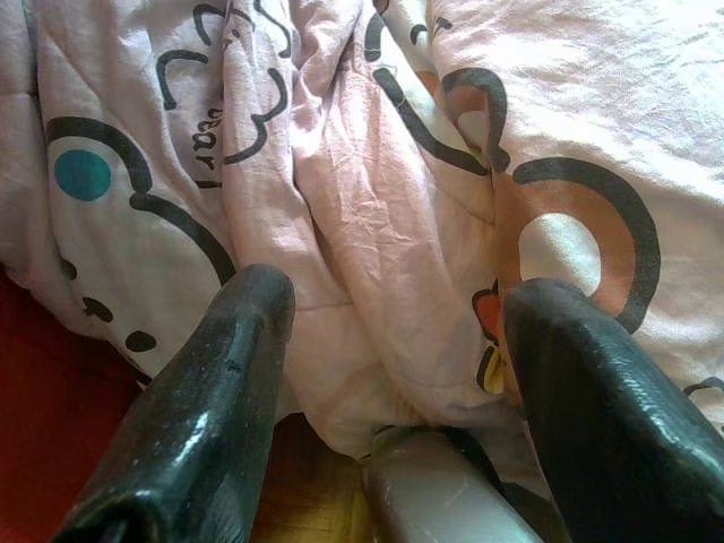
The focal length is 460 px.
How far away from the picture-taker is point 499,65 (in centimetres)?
23.4

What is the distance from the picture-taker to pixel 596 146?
206 millimetres

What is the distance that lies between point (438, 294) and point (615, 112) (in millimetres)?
122

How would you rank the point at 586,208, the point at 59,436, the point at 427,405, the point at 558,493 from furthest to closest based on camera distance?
the point at 59,436 > the point at 427,405 > the point at 586,208 > the point at 558,493

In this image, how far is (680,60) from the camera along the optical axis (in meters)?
0.220

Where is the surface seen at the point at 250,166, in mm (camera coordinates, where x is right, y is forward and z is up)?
(-60, 248, 56)

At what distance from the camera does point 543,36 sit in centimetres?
23.4

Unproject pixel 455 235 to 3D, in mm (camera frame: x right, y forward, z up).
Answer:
(51, 248, 19)

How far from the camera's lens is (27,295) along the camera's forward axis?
0.312 meters

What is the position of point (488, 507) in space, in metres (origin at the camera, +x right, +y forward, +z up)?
(0.063, 0.223, -0.117)

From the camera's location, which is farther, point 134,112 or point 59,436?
point 59,436

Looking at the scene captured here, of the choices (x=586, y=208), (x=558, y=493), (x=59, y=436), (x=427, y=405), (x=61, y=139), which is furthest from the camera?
(x=59, y=436)

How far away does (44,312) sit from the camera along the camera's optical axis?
0.325m

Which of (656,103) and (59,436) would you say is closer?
(656,103)

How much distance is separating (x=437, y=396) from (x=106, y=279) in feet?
0.699

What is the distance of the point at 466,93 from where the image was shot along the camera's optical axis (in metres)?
0.247

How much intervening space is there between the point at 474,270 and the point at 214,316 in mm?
189

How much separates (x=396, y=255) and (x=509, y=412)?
11.3 cm

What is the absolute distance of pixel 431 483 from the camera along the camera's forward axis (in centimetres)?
25.1

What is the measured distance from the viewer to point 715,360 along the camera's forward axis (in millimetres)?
213

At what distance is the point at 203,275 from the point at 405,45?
0.642 feet

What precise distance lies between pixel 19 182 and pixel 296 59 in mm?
168

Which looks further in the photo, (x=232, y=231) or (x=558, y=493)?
(x=232, y=231)
